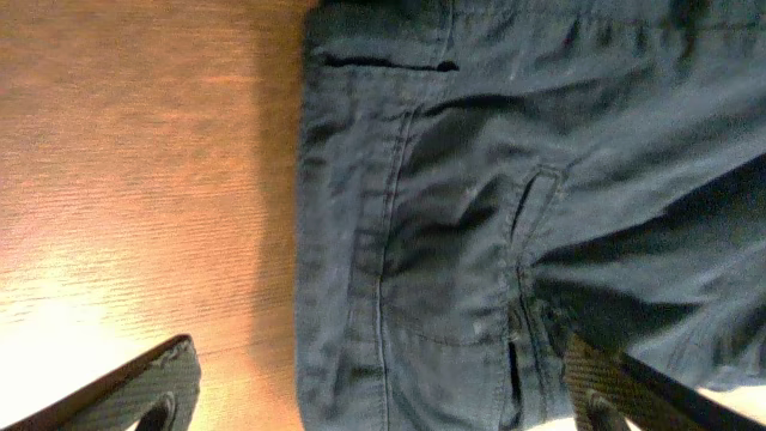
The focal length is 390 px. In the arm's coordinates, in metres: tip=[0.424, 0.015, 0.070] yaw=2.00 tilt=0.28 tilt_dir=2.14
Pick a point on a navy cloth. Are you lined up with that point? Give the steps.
Navy cloth: at (533, 147)
Spot straight below the gripper: (332, 227)
Error right in the picture ≈ 0.088 m
Error up in the picture ≈ 0.029 m
Picture right, in the arm's axes = (cos(yaw), sin(yaw)) = (cos(2.00), sin(2.00)) = (-0.416, 0.909)
Picture up, in the arm's axes = (-sin(yaw), cos(yaw)) = (-0.909, -0.416)
Move = error right × picture right + error up × picture up = 0.088 × (-0.416, 0.909) + 0.029 × (-0.909, -0.416) = (-0.063, 0.068) m
Goal = tip + move = (0.424, 0.015) + (-0.063, 0.068) = (0.361, 0.083) m
Length of the move = √((-0.063)² + 0.068²) = 0.093 m
Lined up (within 0.02 m)? 0.093 ≥ 0.02, so no
